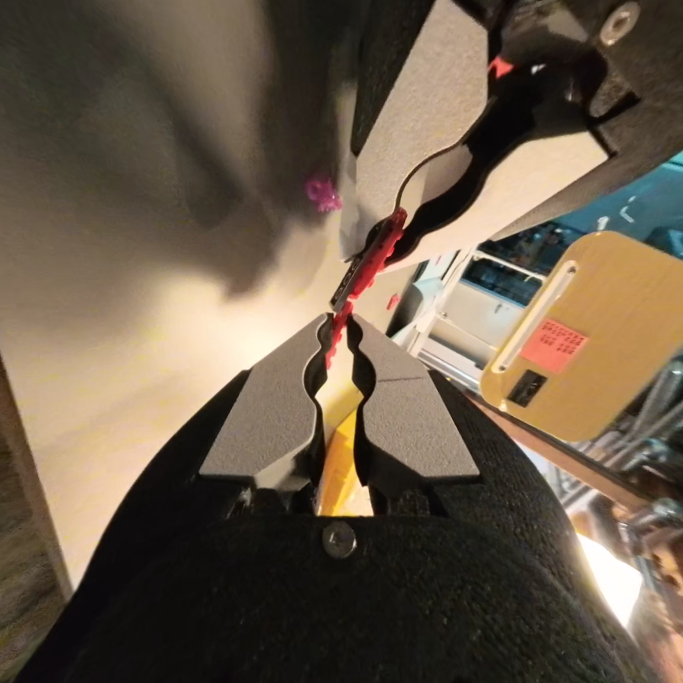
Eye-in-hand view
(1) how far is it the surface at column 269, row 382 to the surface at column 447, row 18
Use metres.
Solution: Around 0.100 m, point to point.
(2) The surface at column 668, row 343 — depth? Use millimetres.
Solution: Approximately 466 mm.
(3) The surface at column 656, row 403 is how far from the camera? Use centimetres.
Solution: About 283.5 cm from the camera.
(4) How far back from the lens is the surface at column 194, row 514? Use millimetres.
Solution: Roughly 58 mm.
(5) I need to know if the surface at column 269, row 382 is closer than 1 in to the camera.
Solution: No
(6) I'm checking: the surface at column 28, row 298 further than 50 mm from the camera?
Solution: Yes
